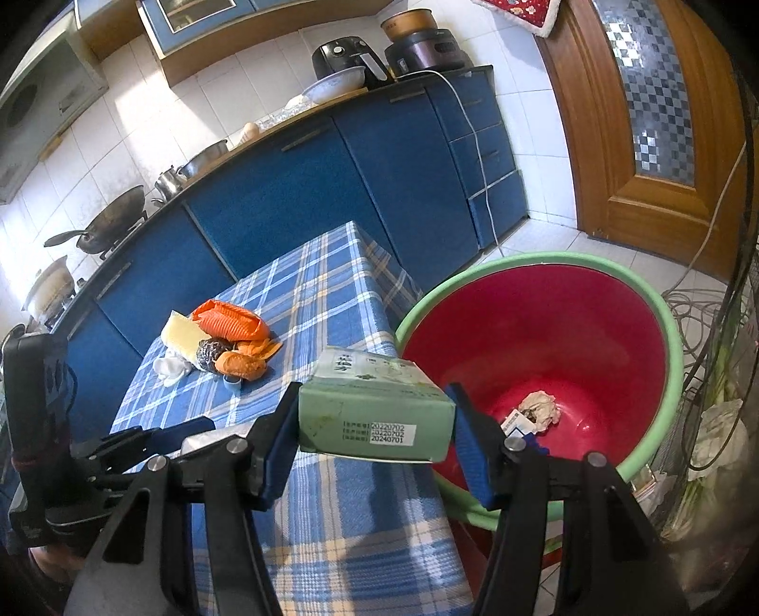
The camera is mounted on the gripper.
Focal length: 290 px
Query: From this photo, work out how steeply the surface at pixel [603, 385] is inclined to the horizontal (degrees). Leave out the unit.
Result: 89
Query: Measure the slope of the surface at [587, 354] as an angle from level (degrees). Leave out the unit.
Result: 89
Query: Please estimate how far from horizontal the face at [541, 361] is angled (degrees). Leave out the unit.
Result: 90
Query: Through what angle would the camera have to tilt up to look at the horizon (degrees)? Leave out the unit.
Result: 34
